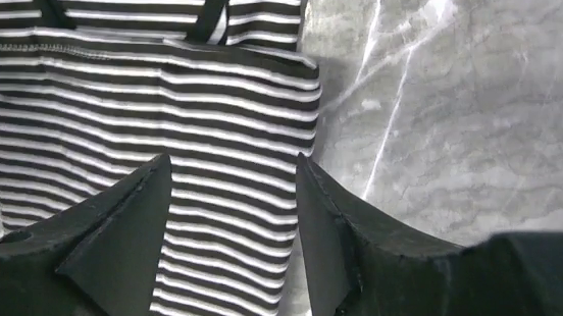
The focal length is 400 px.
the fabric at (109, 94) side-to-side offset from the gripper axis - Left by 78 millimetres.
the fabric at (109, 94) along-axis offset from fingertips - 84 millimetres.
